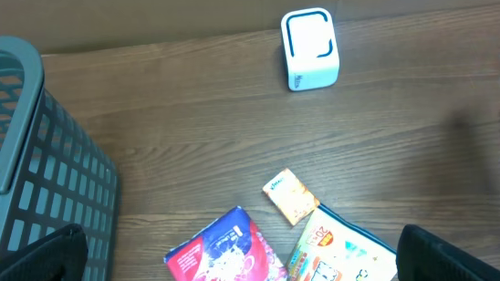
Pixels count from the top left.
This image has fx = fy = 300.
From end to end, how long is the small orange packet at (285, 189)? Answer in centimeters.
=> roughly 7.4 cm
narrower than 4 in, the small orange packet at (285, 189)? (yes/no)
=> yes
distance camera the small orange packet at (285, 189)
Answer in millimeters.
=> roughly 460 mm
